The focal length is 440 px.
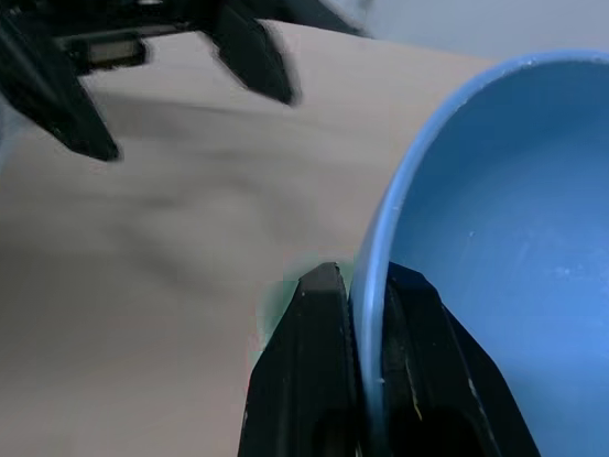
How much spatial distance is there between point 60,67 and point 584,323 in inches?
7.09

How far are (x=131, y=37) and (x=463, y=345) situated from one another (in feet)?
0.597

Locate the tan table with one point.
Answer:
(131, 294)

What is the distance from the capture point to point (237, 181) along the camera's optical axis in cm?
33.2

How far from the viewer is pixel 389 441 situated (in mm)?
63

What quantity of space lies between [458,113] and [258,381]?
0.192 feet

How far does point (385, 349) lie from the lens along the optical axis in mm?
68

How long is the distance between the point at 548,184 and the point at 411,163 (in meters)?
0.075

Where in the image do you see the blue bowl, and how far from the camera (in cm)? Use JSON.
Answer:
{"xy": [540, 238], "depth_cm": 12.9}

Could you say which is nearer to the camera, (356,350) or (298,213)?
(356,350)

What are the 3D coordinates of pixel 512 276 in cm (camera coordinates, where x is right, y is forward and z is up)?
(6.1, 12.6, -1.4)

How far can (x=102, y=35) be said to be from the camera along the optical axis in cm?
17.3

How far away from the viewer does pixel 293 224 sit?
0.315m

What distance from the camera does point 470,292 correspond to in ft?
0.400

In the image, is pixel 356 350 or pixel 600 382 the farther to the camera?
pixel 600 382

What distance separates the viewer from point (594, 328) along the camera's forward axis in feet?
0.432

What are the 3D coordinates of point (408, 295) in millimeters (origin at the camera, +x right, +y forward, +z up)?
(17, 71, -11)

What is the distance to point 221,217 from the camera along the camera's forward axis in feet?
0.993

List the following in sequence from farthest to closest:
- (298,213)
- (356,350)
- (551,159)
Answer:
(298,213), (551,159), (356,350)
